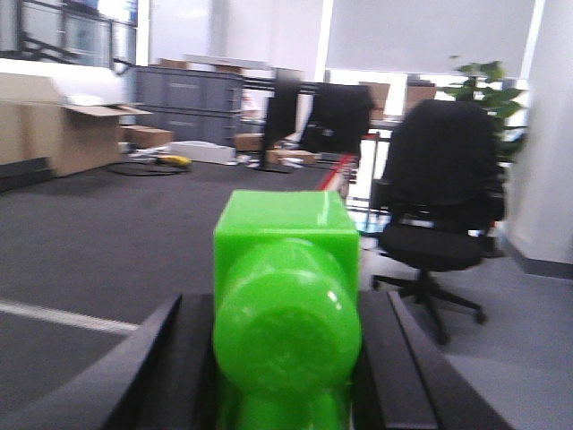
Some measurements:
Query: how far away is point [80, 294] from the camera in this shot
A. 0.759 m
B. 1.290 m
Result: A
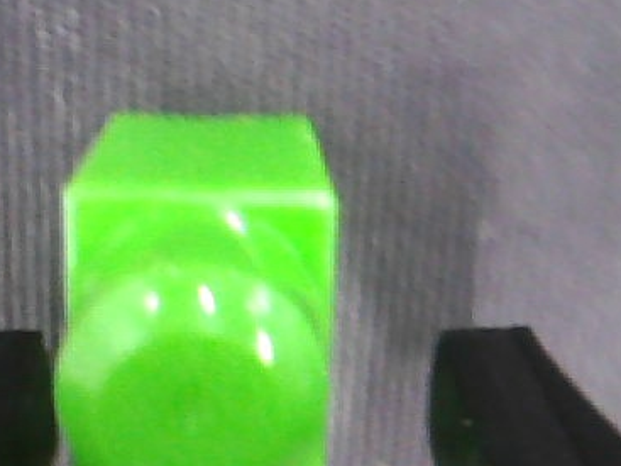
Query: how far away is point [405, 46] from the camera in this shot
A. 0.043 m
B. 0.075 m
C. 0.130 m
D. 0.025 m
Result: C
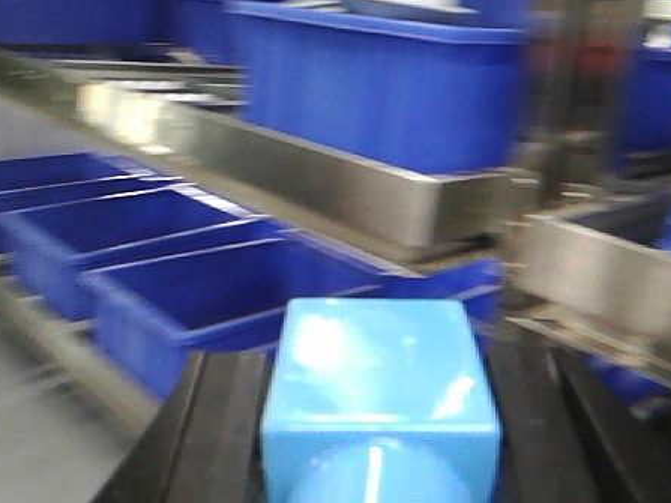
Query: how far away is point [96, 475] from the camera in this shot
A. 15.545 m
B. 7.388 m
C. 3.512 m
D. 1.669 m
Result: D
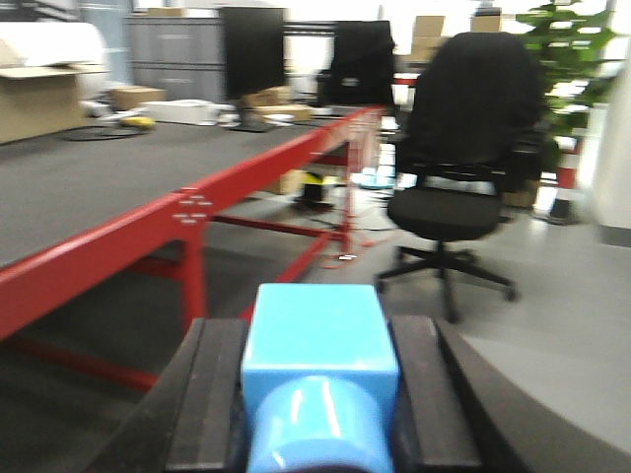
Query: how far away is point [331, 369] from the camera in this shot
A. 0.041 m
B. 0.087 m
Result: B
